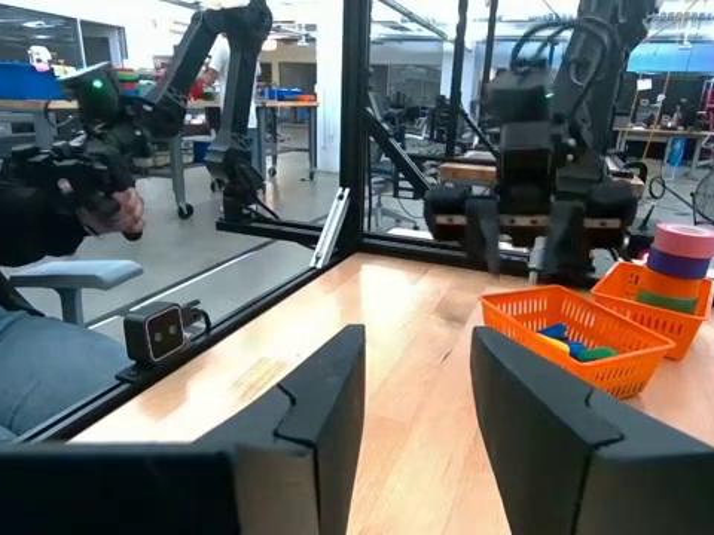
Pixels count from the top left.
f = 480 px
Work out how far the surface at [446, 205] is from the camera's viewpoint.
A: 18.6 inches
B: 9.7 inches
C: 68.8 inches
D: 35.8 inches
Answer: A
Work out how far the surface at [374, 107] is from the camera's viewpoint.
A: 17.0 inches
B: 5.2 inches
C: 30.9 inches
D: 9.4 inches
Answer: C
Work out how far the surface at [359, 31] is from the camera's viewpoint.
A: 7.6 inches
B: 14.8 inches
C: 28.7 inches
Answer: C
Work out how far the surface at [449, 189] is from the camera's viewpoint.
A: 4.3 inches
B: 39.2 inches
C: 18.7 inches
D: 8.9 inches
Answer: C
